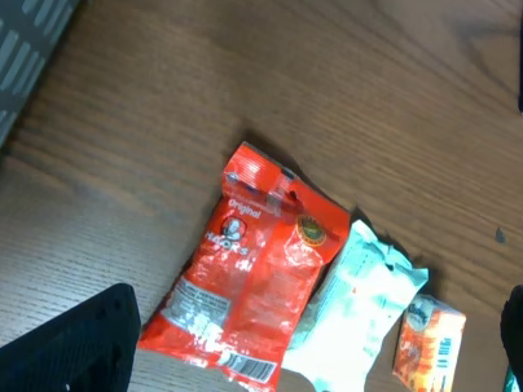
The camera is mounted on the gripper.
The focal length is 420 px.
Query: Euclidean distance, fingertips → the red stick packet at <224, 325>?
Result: 22.8 cm.
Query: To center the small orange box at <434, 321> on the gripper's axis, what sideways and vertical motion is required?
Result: Right 9.4 cm / down 19.0 cm.
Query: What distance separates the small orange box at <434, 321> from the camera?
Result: 33.4 cm.
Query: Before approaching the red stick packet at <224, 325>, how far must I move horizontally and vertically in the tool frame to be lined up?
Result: Left 6.5 cm / down 16.4 cm.
